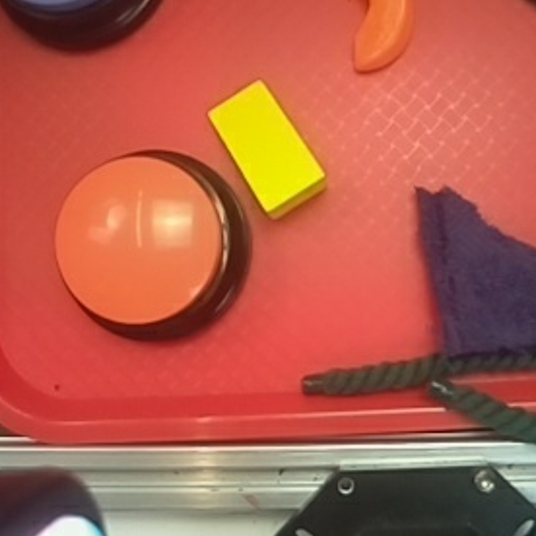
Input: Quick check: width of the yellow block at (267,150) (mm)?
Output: 32 millimeters.
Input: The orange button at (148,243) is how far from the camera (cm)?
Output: 28.2 centimeters.
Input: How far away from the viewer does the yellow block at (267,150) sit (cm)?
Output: 29.7 centimeters.
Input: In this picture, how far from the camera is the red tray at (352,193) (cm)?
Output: 30.6 centimeters.
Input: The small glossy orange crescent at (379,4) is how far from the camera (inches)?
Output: 11.9 inches.
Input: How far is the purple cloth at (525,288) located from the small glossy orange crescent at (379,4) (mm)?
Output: 151 millimeters.
